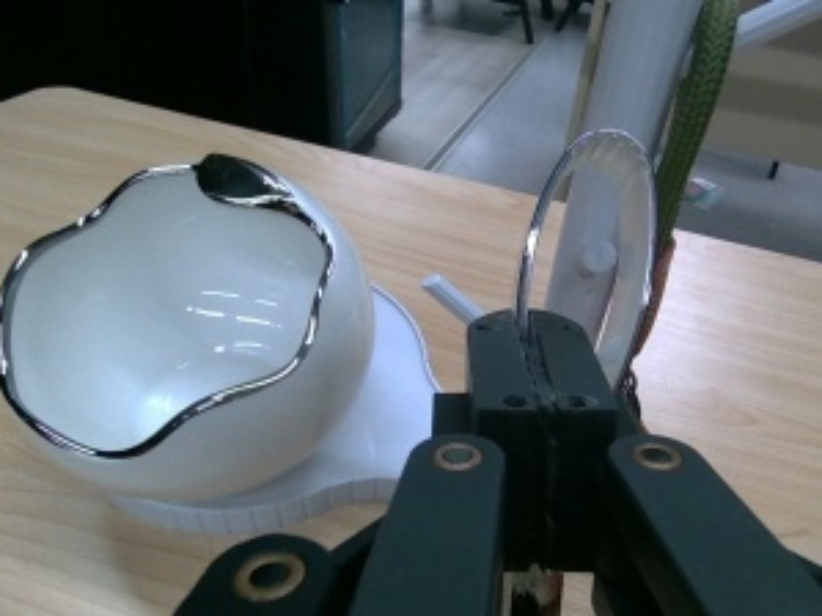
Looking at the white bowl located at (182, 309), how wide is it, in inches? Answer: The white bowl located at (182, 309): about 4.6 in.
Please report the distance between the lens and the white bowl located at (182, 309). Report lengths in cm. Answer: 26.8 cm or so.
